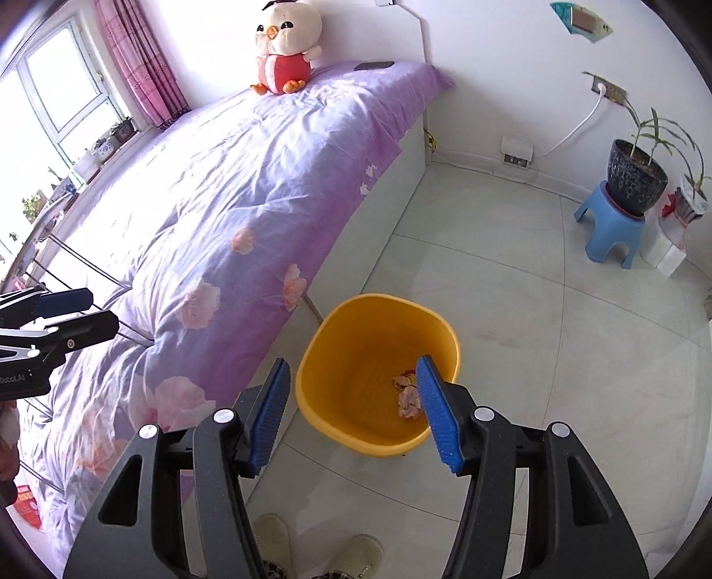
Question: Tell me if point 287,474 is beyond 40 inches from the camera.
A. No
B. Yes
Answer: A.

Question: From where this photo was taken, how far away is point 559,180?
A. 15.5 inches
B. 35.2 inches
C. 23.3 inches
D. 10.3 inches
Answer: B.

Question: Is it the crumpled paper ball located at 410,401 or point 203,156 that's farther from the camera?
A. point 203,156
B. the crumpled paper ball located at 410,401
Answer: A.

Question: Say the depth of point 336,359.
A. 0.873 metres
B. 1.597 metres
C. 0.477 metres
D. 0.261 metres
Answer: C.

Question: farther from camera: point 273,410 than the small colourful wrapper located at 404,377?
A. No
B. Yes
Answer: A.

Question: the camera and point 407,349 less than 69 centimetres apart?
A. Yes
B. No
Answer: A.

